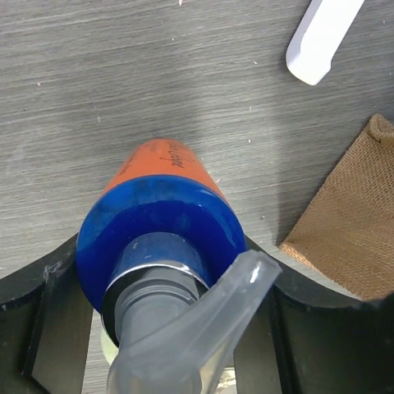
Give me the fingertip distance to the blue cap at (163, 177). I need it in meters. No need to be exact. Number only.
0.04
